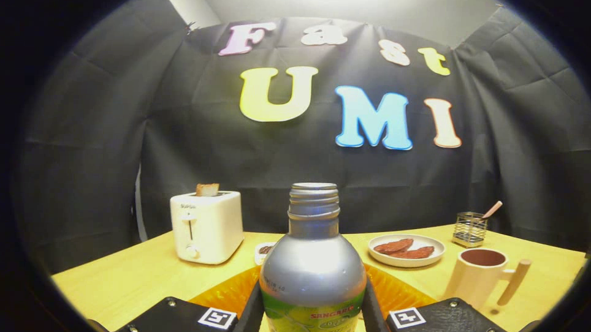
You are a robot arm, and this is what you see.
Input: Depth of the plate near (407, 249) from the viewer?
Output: about 406 mm
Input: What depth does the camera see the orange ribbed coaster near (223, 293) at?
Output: about 87 mm
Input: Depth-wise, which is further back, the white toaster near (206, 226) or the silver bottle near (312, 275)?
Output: the white toaster
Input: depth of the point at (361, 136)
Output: about 687 mm
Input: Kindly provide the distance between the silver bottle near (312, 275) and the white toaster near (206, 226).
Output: about 324 mm
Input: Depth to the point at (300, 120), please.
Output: about 693 mm
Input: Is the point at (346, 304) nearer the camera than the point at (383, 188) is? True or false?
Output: true
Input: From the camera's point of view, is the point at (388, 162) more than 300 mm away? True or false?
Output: true
